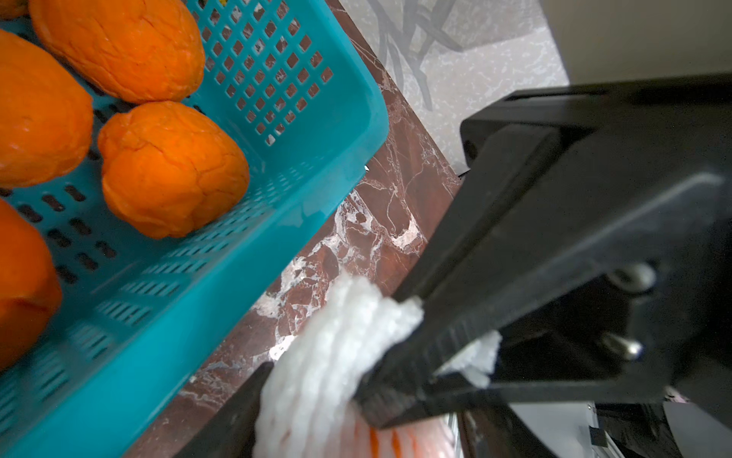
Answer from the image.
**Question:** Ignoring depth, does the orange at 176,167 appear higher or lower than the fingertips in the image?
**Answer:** higher

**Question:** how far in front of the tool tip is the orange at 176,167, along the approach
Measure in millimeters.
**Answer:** 53 mm

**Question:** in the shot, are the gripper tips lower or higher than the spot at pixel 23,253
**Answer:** lower

